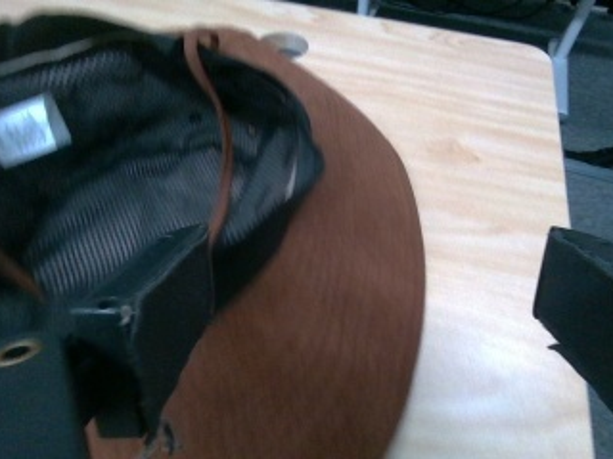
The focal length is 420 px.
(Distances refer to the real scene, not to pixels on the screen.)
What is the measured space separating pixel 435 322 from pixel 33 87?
0.26m

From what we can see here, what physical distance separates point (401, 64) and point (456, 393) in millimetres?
292

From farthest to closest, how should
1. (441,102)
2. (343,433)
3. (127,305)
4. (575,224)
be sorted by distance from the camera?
1. (575,224)
2. (441,102)
3. (343,433)
4. (127,305)

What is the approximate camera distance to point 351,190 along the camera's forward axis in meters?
0.25

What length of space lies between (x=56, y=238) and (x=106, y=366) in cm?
22.5

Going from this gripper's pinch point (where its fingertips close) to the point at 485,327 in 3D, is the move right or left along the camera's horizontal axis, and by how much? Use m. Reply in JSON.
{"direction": "right", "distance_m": 0.081}

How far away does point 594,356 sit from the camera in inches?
2.94

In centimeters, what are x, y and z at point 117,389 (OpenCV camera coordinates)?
(-2.9, 2.5, 6.7)

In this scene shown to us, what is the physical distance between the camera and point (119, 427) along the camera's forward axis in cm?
6.9

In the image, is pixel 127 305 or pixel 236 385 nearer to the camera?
pixel 127 305

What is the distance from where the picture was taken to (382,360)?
0.20m

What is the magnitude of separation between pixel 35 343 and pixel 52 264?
0.692ft

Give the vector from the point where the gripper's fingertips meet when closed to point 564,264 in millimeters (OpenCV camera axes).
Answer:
(38, 1, -29)

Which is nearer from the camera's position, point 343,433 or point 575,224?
point 343,433

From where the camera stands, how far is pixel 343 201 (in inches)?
9.71

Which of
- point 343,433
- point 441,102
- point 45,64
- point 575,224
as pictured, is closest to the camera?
point 343,433

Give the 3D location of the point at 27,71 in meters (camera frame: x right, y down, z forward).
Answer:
(-0.153, -0.087, 0.238)

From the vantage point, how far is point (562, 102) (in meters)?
1.31

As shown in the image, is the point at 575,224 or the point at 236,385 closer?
the point at 236,385

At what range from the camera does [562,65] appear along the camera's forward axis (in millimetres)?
1415

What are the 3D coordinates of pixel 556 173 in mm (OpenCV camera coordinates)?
(182, -41, 291)

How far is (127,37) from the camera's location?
0.24m

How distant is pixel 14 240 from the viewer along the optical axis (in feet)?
0.81

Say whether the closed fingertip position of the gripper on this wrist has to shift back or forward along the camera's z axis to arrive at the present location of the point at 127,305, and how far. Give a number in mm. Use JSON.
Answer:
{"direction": "back", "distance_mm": 47}

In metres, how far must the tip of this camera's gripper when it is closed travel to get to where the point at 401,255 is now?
0.14

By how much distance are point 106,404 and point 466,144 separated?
0.990ft

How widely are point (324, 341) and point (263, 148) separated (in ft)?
0.39
